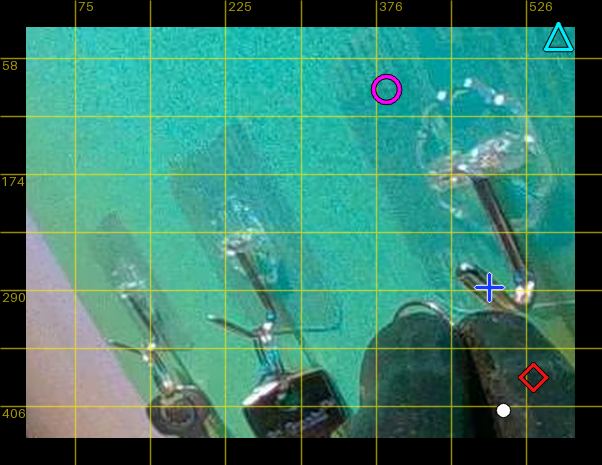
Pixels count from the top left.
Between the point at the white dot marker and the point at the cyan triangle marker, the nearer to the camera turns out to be the point at the white dot marker.
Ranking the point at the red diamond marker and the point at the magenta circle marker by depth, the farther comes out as the point at the magenta circle marker.
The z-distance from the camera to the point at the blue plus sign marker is 13 cm.
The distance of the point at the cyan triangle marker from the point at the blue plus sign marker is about 5 cm.
